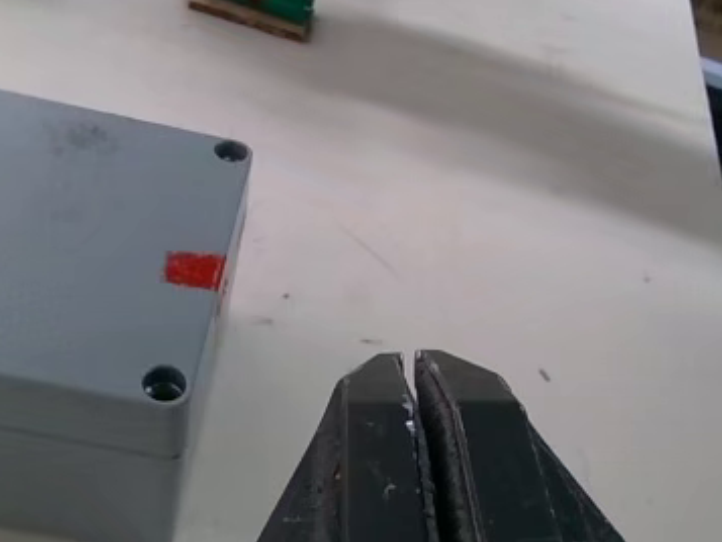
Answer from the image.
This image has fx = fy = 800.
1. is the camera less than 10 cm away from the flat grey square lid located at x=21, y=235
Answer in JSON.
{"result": false}
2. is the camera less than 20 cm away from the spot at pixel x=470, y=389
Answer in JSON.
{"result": true}
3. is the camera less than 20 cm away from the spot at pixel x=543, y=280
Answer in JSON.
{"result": false}
